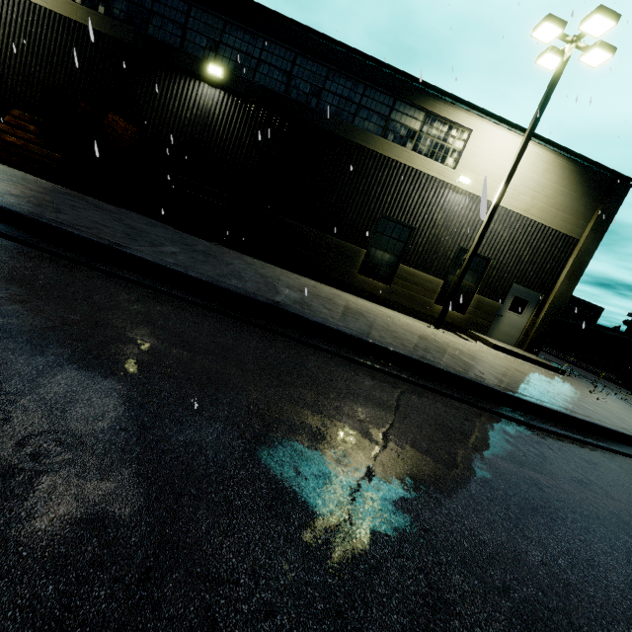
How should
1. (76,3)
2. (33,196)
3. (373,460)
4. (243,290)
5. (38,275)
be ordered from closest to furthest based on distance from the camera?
(373,460) → (38,275) → (243,290) → (33,196) → (76,3)

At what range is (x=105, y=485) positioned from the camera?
1331mm

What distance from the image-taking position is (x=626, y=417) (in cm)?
784

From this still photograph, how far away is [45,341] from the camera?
2146 millimetres

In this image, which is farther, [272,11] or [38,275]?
[272,11]

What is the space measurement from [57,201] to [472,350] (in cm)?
1053

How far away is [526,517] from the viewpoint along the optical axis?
2330 millimetres

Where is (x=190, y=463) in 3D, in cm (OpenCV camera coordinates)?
(-64, 75, 161)

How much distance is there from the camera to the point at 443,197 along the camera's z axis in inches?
487

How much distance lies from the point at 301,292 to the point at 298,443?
4.83m

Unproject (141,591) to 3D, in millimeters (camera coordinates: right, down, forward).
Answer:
(-571, 901, 1035)

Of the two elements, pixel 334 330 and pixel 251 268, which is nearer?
pixel 334 330

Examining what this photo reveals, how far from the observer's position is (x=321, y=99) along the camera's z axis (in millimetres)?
11617

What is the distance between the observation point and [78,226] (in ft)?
15.5

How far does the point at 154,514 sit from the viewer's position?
1289 millimetres

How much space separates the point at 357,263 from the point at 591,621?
38.7ft

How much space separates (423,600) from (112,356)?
232 centimetres

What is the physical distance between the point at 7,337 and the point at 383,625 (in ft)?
8.58

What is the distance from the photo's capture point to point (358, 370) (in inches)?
161

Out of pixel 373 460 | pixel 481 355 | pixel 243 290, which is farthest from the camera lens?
pixel 481 355

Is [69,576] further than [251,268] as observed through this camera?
No

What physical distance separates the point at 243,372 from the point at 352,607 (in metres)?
1.85

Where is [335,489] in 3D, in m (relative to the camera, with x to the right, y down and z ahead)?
(0.11, 1.01, 1.83)
